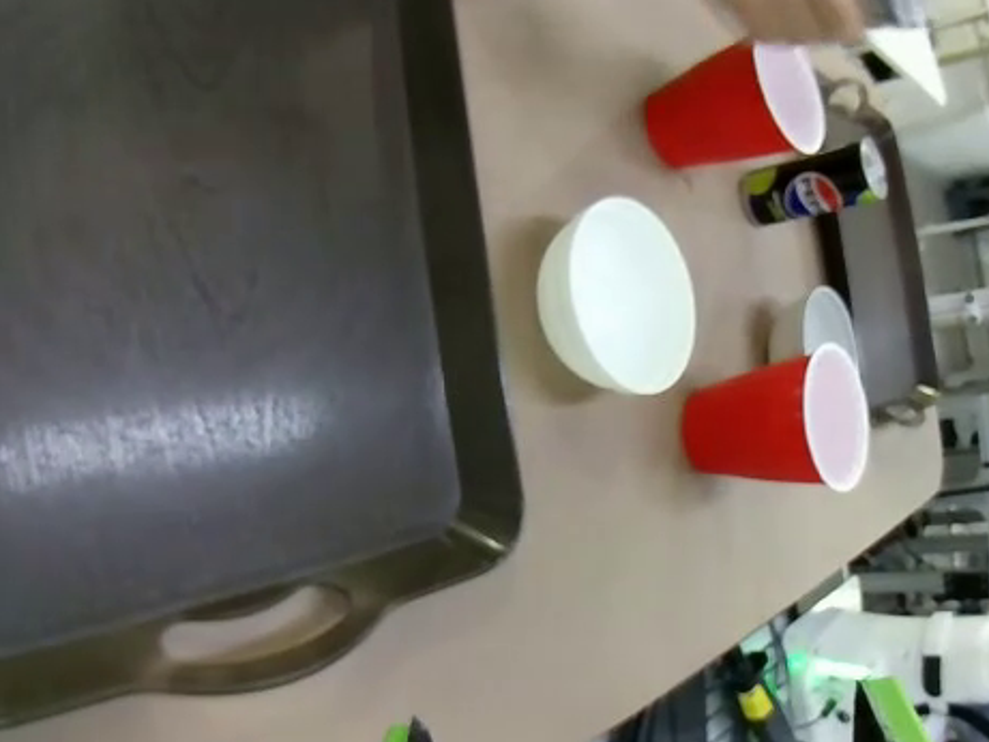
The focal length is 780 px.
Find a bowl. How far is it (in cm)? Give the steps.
Position in the image: (616, 292)
Endpoints: (616, 198), (616, 391)
Size in the image = 391 - 198 = 193 px
Actual size ≈ 10.8 cm
Depth = focal length * actual size / size in the image = 780 * 10.8 / 193 = 43.6 cm
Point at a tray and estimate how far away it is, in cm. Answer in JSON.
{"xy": [215, 393], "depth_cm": 29.2}
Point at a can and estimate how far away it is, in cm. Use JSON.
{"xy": [844, 179], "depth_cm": 55.6}
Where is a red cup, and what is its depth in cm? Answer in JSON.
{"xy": [749, 104], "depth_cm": 45.0}
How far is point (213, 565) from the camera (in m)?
0.285
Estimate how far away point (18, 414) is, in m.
0.227
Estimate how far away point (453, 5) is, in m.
0.403
